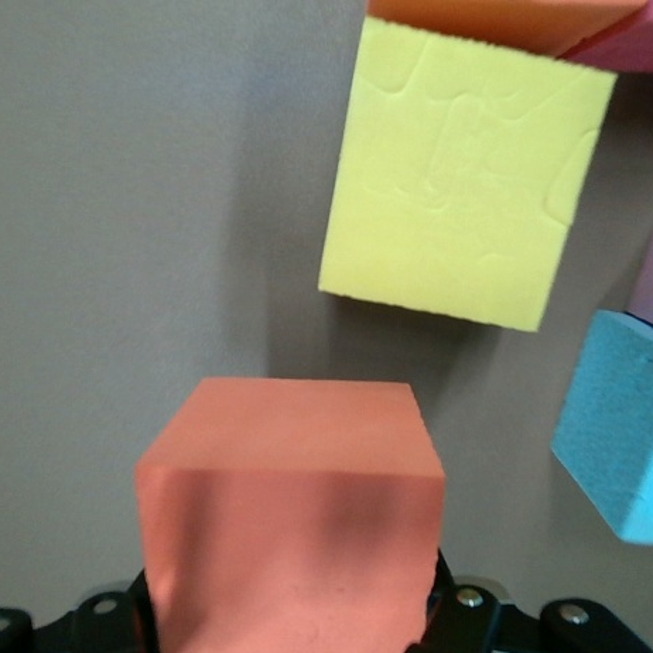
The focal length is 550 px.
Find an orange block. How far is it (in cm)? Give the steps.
Location: (293, 493)
Edge pixels: (142, 527), (440, 527)
Apparent size = 440 − 142 = 298 px
Real size ≈ 6.0 cm
Depth = focal length × real size / apparent size = 550 × 6.0 / 298 = 11.1 cm
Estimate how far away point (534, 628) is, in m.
0.11
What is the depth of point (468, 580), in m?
0.24
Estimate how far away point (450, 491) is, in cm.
22.7
